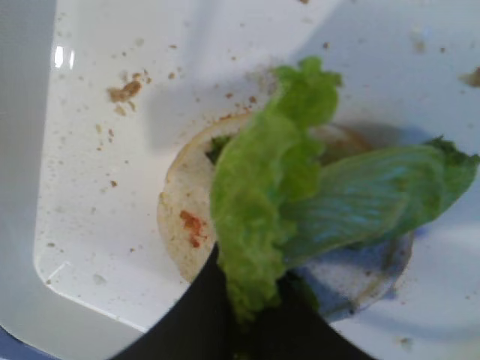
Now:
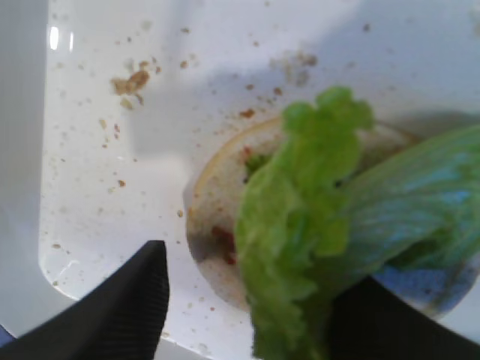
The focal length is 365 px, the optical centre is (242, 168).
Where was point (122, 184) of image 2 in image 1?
[114, 185]
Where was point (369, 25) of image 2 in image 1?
[328, 44]
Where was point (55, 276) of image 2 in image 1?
[48, 275]
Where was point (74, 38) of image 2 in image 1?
[75, 54]
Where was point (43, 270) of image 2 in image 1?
[37, 269]
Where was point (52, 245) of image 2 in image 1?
[47, 244]
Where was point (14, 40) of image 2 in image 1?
[22, 53]
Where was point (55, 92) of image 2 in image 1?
[56, 100]
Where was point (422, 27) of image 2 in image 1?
[372, 45]
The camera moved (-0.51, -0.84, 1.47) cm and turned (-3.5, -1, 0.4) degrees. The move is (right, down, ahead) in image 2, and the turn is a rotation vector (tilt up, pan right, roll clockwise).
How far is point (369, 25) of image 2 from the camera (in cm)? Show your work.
Same point in image 1: (328, 44)
Lens distortion: small
With the camera's turn undone = (328, 44) rotated by (3.5, 1, -0.4) degrees = (336, 17)
Parallax in x = 336 − 369 = -33 px
Pixels from centre = 336 − 242 = 94 px
Depth = (focal length × move right − pixels from centre × move ahead) ÷ parallax = (365 × (-0.51) − 94 × 1.47) ÷ (-33) = (-186.15 − 138.18) ÷ (-33) = -324.33 ÷ (-33) = 9.8 cm
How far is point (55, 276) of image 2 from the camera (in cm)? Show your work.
Same point in image 1: (48, 275)
Lens distortion: small
With the camera's turn undone = (48, 275) rotated by (3.5, 1, -0.4) degrees = (60, 252)
Parallax in y = 252 − 276 = -24 px
Pixels from centre = 252 − 168 = 84 px
Depth = (focal length × move down − pixels from centre × move ahead) ÷ parallax = (365 × (-0.84) − 84 × 1.47) ÷ (-24) = (-306.6 − 123.48) ÷ (-24) = -430.08 ÷ (-24) = 17.9 cm
